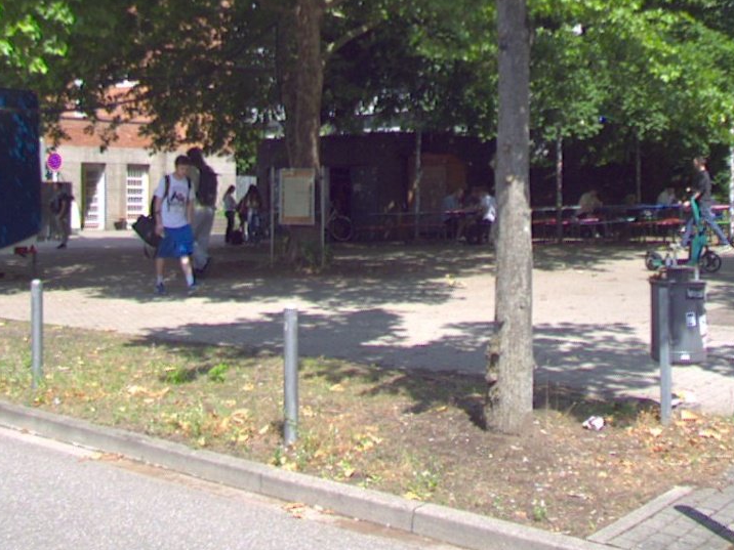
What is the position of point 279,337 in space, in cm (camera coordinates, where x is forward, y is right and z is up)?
(949, -81, -55)

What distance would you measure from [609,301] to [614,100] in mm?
12678

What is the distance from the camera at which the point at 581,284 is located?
1353cm

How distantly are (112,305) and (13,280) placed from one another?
4.67 m

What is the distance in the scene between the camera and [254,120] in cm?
2936

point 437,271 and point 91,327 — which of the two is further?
point 437,271

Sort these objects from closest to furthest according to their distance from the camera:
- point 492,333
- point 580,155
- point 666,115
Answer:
1. point 492,333
2. point 666,115
3. point 580,155

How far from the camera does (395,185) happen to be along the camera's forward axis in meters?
29.5

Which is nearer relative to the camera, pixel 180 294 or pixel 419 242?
pixel 180 294

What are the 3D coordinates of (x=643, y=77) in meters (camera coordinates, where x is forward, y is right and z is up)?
(19.04, 5.18, 3.61)

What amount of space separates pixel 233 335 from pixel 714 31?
18148 mm

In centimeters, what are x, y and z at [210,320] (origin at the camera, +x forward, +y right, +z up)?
(1080, -164, -45)

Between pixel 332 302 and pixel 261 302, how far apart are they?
0.84 m

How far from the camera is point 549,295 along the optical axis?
39.6 ft

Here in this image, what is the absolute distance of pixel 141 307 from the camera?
12028 mm

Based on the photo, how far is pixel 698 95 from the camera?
62.1 ft

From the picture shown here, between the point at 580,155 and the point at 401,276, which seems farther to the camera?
the point at 580,155

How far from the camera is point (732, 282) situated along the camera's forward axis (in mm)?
13330

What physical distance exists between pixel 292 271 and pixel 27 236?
427cm

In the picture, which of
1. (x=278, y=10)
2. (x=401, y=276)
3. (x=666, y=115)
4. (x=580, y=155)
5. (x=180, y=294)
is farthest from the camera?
(x=580, y=155)

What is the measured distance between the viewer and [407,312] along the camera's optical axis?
10942mm

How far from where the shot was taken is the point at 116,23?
15033mm

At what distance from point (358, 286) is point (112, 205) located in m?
26.1
